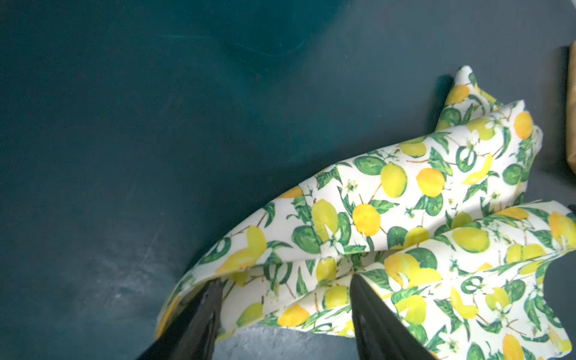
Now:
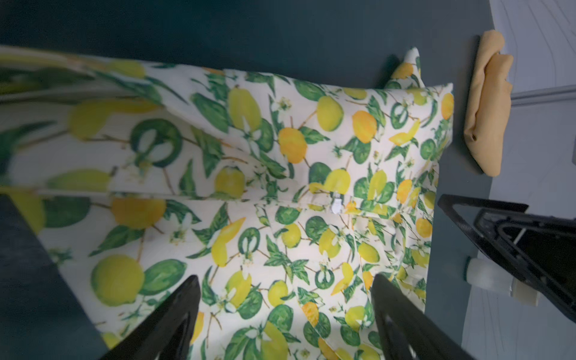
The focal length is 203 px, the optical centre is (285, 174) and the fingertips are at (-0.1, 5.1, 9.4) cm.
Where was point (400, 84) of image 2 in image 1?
[458, 109]
